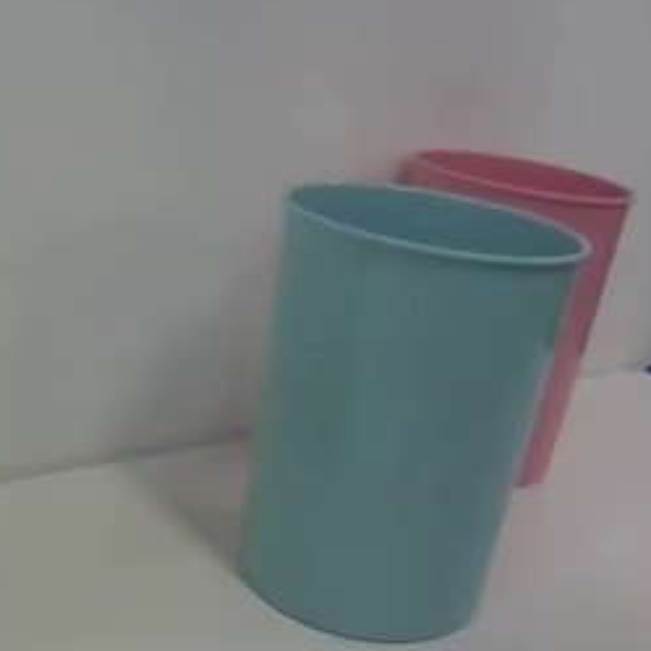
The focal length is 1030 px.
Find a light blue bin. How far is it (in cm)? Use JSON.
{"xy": [406, 372], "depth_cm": 50.4}
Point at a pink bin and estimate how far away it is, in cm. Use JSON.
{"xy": [586, 205], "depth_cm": 68.5}
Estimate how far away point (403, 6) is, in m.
0.724
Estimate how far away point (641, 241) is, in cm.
102.5
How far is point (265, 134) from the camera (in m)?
0.700
